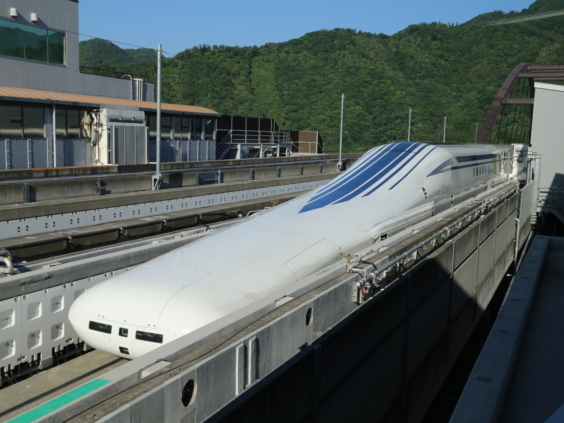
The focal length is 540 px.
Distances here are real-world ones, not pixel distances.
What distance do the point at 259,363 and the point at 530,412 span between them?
13.0ft

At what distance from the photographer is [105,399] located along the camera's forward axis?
528 cm

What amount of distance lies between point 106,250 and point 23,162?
15733mm

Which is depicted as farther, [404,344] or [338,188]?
[338,188]

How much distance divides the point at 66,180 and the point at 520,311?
47.0 ft

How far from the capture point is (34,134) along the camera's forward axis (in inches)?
975

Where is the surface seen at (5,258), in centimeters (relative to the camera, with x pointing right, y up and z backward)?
(-459, -77, -903)

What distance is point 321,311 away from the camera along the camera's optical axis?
28.0 feet

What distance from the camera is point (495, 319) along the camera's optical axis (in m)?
20.9

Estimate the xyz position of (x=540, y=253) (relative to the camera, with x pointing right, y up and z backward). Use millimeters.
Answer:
(8969, -1464, -18543)

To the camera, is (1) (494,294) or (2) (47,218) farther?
(1) (494,294)

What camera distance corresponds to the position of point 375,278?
387 inches

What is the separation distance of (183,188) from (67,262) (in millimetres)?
9841

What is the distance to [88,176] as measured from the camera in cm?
2245

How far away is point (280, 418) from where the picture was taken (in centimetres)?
642

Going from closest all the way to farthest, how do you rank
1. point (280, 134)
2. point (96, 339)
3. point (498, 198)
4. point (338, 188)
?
point (96, 339)
point (338, 188)
point (498, 198)
point (280, 134)

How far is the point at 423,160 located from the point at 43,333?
37.9ft

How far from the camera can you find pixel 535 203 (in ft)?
116

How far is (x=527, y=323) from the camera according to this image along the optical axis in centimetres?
1154

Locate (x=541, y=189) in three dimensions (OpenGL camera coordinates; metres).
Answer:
(19.92, 1.68, -41.08)

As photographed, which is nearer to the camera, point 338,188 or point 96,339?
point 96,339

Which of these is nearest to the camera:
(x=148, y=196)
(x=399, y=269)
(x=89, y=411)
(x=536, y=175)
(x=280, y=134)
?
(x=89, y=411)

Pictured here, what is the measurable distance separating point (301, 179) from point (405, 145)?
440 inches
